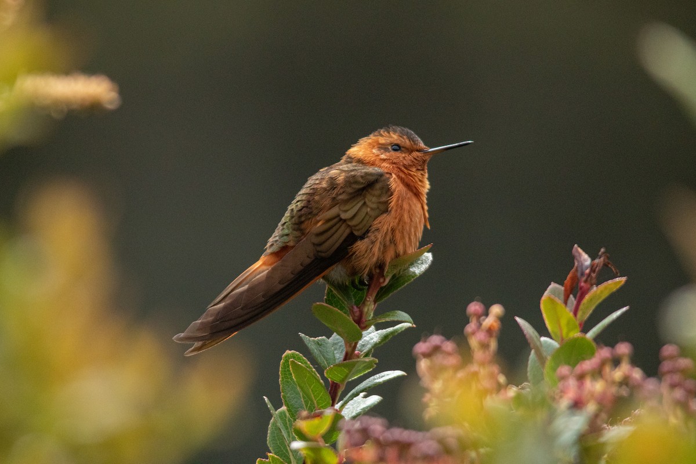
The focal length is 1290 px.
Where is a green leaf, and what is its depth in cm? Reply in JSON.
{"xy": [292, 387], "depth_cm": 38.4}
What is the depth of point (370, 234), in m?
0.551
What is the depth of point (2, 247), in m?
0.265
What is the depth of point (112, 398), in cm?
26.5
